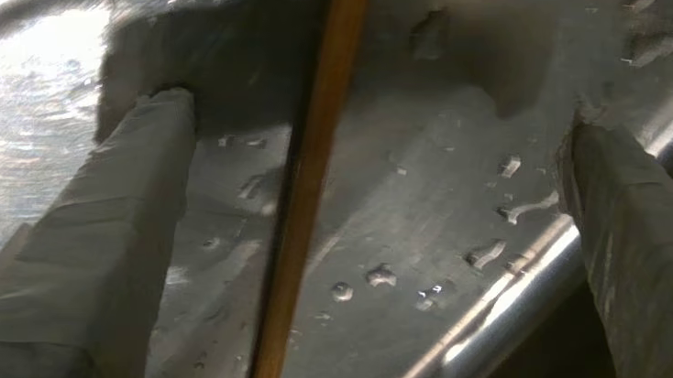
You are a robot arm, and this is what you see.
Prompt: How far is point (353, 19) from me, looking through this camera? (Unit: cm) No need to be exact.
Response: The camera is 12 centimeters from point (353, 19).

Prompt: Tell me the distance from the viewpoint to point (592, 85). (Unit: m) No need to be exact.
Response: Point (592, 85) sits about 0.15 meters away.

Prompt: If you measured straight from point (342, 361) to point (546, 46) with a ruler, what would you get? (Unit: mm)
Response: ~102 millimeters

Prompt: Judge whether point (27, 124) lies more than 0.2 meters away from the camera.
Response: No

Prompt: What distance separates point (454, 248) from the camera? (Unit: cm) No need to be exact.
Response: The camera is 16 centimeters from point (454, 248).

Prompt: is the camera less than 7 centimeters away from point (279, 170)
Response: No

